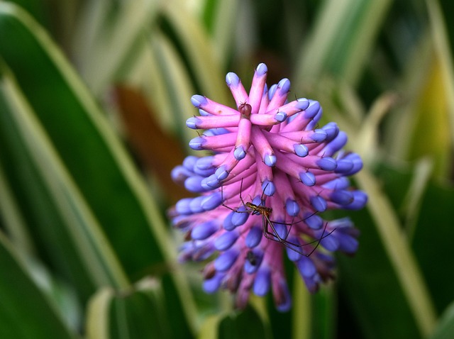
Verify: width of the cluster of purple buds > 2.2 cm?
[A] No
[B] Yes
B
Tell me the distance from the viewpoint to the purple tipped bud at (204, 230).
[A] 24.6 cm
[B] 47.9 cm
A
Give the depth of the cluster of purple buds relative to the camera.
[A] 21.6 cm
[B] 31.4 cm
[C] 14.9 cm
A
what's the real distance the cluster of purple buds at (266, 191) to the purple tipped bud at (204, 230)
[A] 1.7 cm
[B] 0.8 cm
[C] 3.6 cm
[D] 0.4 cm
C
